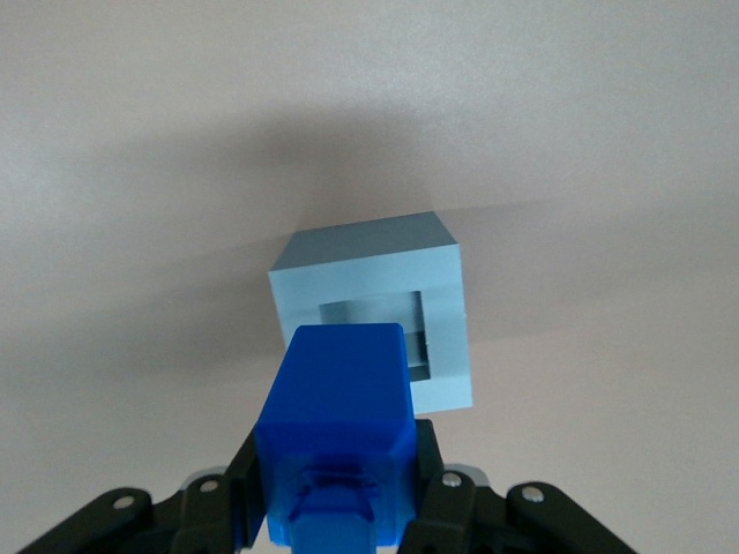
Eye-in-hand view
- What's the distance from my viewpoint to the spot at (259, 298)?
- 298 millimeters
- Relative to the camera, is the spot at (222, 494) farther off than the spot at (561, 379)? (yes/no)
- No
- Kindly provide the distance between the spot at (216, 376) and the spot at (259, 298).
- 70 millimeters
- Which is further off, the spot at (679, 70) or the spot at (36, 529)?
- The spot at (36, 529)
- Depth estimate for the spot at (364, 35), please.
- 250 millimeters
